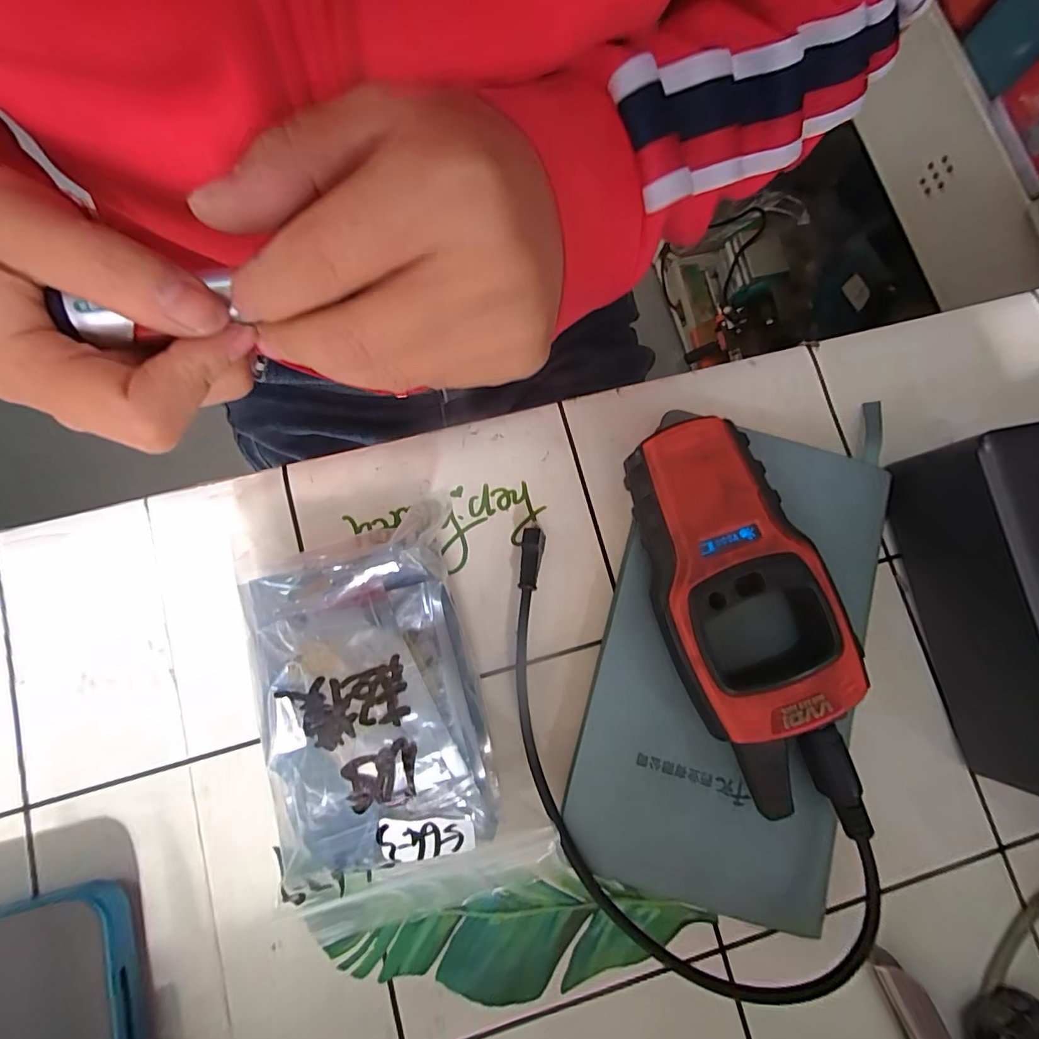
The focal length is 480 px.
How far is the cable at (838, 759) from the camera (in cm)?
17.0
